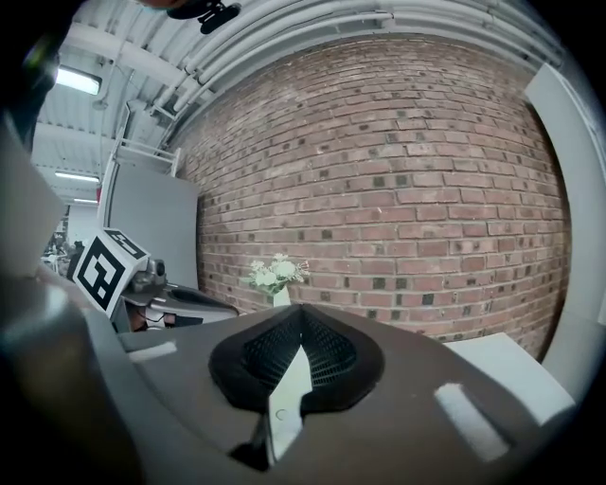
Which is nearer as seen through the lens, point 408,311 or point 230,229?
point 408,311

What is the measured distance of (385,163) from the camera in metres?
0.440

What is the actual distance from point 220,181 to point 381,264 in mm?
959

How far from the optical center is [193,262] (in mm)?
751

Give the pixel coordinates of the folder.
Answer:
[284, 408]

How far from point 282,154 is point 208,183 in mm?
596

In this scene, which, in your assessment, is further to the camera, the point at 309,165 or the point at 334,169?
the point at 309,165

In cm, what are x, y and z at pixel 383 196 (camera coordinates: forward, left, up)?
(44.8, -27.5, 14.4)

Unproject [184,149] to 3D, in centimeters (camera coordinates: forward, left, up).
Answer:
(110.6, 125.8, 94.1)

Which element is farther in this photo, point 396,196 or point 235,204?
point 235,204

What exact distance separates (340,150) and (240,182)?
52.5 cm

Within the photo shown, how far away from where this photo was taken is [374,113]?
0.444 metres

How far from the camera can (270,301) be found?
62.5cm

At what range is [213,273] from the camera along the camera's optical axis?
79.7 centimetres

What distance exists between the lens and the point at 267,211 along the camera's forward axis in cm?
63.3

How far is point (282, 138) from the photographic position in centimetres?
61.0

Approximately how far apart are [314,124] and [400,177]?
1.418ft

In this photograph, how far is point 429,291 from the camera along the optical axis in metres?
0.381
